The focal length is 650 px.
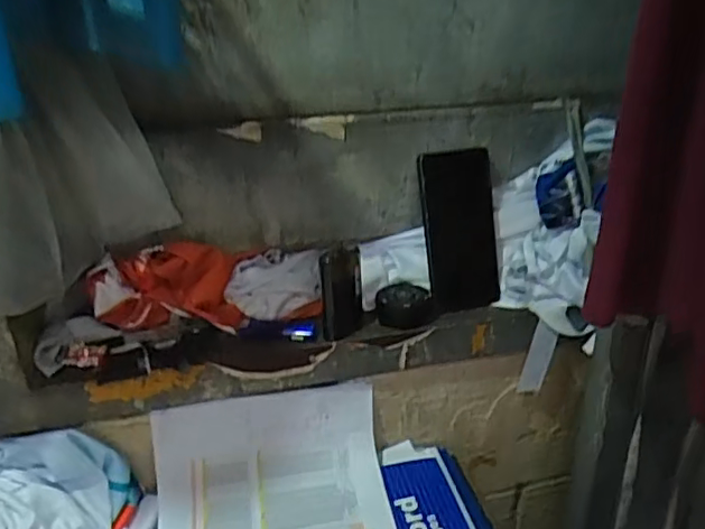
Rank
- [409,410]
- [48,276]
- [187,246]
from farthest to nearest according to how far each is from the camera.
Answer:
1. [409,410]
2. [187,246]
3. [48,276]

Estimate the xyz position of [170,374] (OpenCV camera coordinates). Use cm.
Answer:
(-16.8, 10.4, 61.3)

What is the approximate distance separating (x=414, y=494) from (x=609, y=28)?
0.517m

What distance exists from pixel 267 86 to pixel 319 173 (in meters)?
0.093

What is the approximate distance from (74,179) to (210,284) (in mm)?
148

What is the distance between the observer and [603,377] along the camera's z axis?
0.670 metres

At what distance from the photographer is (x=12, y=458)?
0.598 metres

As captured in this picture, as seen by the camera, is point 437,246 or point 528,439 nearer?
point 437,246

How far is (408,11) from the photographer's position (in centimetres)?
63.1

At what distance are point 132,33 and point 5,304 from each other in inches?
9.33

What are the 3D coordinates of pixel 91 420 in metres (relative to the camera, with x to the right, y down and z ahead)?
(-0.244, 0.148, 0.621)

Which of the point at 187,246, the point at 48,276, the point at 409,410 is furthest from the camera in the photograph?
the point at 409,410

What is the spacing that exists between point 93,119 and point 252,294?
0.218 meters

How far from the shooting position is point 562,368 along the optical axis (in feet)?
2.375

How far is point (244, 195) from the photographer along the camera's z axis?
64.8cm

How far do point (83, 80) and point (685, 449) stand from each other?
71.6 centimetres

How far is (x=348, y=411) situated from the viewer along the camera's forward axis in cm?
68.3

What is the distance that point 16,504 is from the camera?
0.580 m

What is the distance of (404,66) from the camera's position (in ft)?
2.049

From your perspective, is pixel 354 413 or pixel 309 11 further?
pixel 354 413

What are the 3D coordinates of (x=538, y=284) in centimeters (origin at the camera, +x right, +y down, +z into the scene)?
(20.1, 2.1, 68.6)

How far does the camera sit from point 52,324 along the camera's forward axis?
0.635 meters

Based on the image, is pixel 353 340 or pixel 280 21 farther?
pixel 353 340
